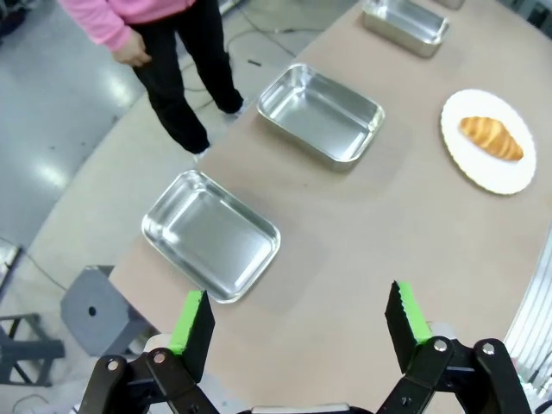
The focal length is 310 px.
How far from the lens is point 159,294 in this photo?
1.479 ft

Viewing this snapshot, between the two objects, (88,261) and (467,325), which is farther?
(88,261)

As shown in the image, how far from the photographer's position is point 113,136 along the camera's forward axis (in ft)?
5.36

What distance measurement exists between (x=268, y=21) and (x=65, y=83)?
5.083 ft

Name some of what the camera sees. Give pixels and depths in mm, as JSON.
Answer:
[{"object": "croissant", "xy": [491, 139], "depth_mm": 454}]

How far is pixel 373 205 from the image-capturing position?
18.60 inches

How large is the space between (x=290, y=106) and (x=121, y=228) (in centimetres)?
127.3

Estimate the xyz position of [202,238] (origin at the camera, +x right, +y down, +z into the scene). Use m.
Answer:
(-0.113, 0.041, 0.470)

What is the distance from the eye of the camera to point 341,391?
0.40 m

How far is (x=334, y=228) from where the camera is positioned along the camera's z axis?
1.531 ft

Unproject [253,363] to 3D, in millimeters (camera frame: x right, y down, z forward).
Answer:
(-33, 219, 416)

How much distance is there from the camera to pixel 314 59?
56.7cm

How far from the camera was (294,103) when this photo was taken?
20.99 inches

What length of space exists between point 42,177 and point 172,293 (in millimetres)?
1795

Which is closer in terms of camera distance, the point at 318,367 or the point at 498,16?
the point at 318,367

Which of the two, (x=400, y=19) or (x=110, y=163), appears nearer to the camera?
(x=400, y=19)

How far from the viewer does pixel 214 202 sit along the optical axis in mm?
476

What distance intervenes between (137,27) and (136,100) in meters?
1.09
